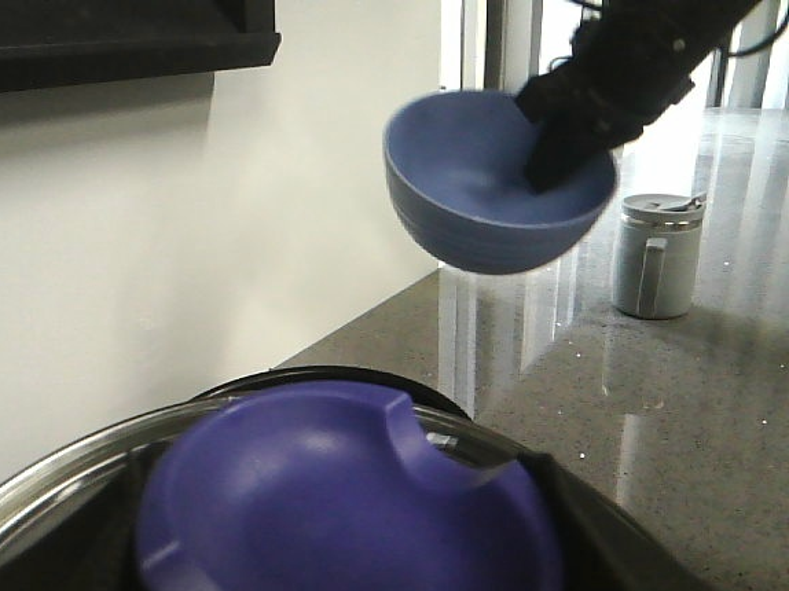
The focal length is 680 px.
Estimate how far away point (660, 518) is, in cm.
47.3
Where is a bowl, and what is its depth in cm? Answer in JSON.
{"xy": [457, 147], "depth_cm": 47.5}
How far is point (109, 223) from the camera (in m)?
0.504
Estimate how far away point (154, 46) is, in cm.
43.8
